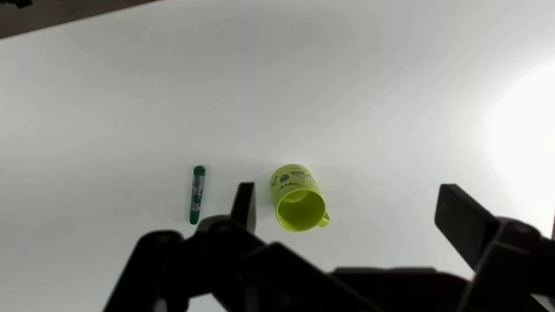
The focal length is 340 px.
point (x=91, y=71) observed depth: 0.52 m
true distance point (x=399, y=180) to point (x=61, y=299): 0.72 m
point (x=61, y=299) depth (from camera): 0.68 m
